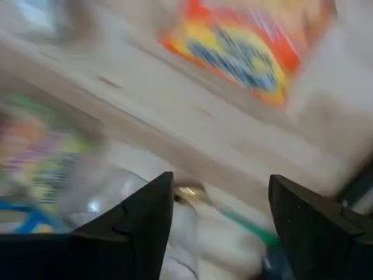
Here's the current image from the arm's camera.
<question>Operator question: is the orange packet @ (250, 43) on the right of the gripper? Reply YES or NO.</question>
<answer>YES</answer>
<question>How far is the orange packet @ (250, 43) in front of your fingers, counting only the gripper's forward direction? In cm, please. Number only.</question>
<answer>16.8</answer>
